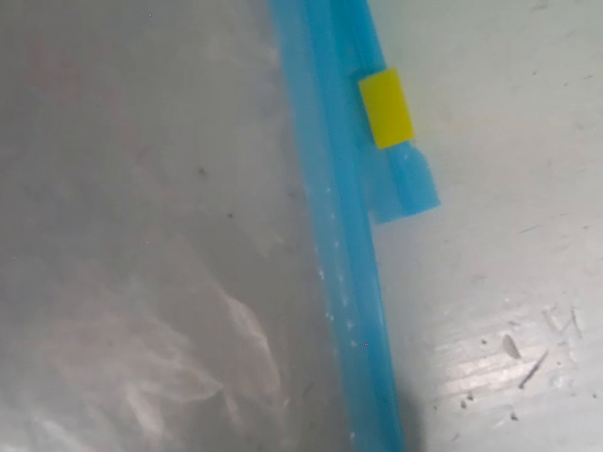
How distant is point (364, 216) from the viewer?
0.305ft

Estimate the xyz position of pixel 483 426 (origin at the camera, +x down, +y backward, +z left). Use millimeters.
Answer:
(48, -96, -47)

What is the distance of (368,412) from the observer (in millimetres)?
98

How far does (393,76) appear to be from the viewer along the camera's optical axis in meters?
0.086

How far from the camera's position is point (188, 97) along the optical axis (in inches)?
3.70

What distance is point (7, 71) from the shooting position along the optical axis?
97 millimetres

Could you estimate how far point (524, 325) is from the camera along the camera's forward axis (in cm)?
9.2

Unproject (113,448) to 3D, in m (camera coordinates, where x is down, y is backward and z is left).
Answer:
(0.051, -0.105, 0.044)

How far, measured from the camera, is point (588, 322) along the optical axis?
0.090 metres

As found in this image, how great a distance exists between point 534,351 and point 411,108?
0.208ft

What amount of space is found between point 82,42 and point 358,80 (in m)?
0.057

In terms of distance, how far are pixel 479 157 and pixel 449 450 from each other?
0.069 meters

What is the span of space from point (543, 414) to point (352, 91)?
8.9 cm

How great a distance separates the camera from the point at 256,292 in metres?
0.098

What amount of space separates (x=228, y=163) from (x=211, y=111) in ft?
0.035

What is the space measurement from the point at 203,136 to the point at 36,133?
0.113 feet

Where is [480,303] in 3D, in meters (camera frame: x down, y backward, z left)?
(0.018, -0.092, -0.044)

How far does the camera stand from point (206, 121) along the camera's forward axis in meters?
0.094
